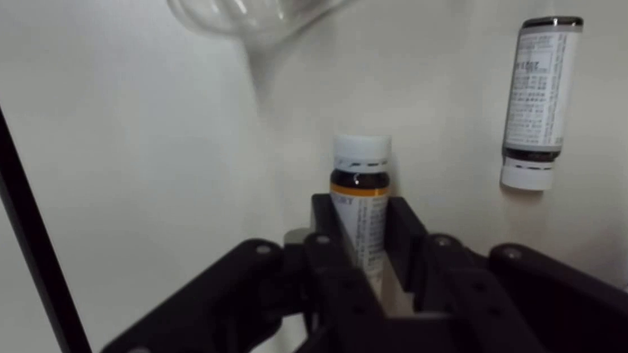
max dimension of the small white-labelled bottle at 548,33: 0.078 m.
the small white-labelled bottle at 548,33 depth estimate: 0.181 m.
